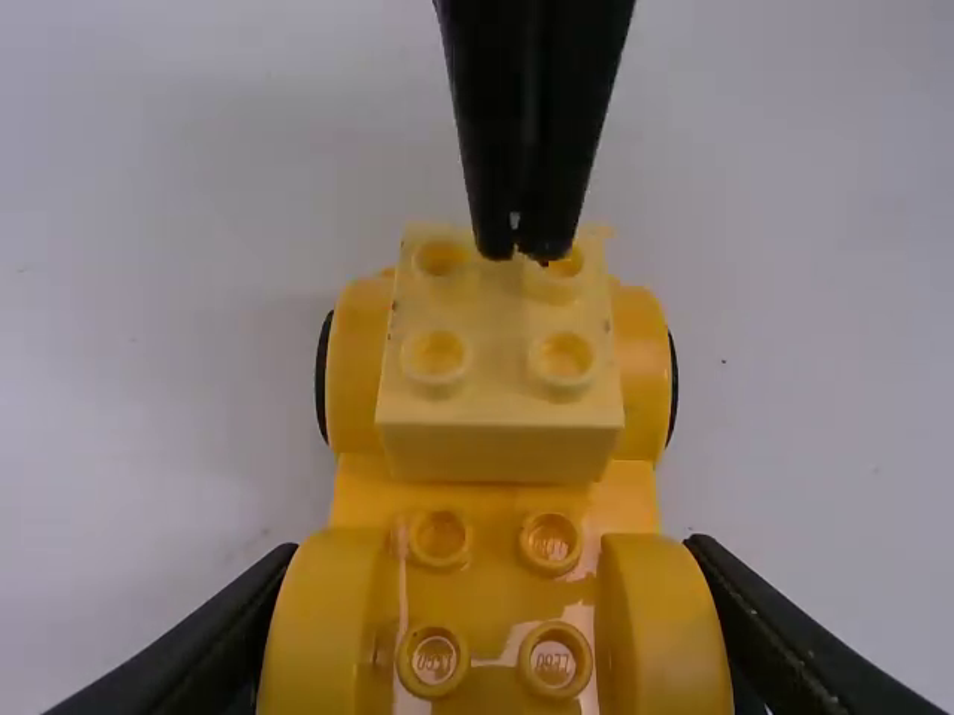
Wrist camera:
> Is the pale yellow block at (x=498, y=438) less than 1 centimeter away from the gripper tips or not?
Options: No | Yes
No
